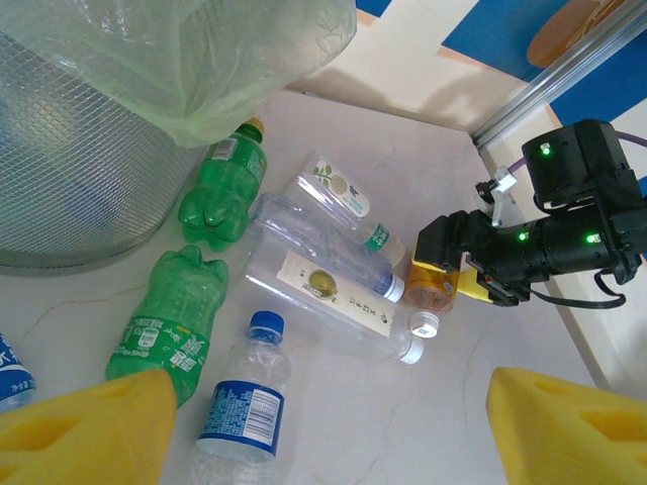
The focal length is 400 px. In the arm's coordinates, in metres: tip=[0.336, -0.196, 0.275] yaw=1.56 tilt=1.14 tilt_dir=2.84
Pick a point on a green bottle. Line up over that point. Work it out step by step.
Green bottle: at (167, 333)
Spot straight below the gripper: (139, 472)
Offset right in the picture ~ -0.012 m, after correcting for the viewing angle (in raw pixels, the point is right of the landing spot)
Offset up in the picture ~ 0.078 m
Picture right, in the arm's axes = (cos(yaw), sin(yaw)) = (cos(1.56), sin(1.56)) = (0.011, 1.000)
Picture up, in the arm's axes = (-sin(yaw), cos(yaw)) = (-1.000, 0.011)
Move = offset right * picture right + offset up * picture up = -0.012 * (0.011, 1.000) + 0.078 * (-1.000, 0.011) = (-0.078, -0.011) m
Target = tip + move = (0.336, -0.196) + (-0.078, -0.011) = (0.258, -0.207) m
Length of the move = sqrt((-0.078)**2 + (-0.011)**2) = 0.079 m
Lined up before moving (within 0.02 m)? 0.079 >= 0.02, so no
